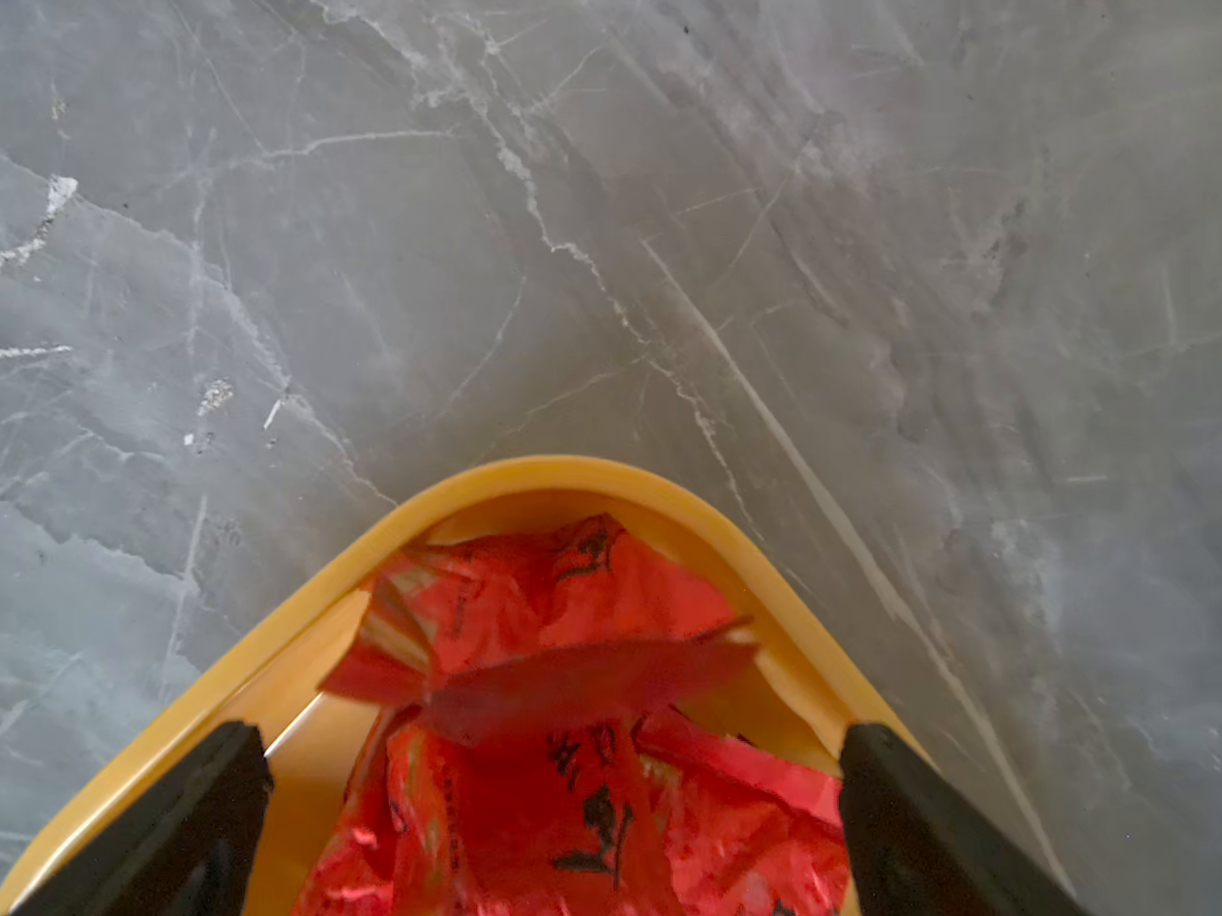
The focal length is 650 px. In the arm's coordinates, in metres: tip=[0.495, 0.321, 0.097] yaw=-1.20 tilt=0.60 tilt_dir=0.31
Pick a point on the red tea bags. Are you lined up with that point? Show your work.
Red tea bags: at (558, 807)
Spot straight below the gripper: (531, 627)
Error right in the picture ≈ 0.004 m
Error up in the picture ≈ -0.019 m
Picture right, in the arm's axes = (cos(yaw), sin(yaw)) = (cos(-1.20), sin(-1.20)) = (0.362, -0.932)
Picture up, in the arm's axes = (-sin(yaw), cos(yaw)) = (0.932, 0.362)
Move = error right × picture right + error up × picture up = 0.004 × (0.362, -0.932) + (-0.019) × (0.932, 0.362) = (-0.016, -0.011) m
Target = tip + move = (0.495, 0.321) + (-0.016, -0.011) = (0.479, 0.310) m
Distance to move = √((-0.016)² + (-0.011)²) = 0.019 m
Lined up (within 0.02 m)? 0.019 < 0.02, so yes
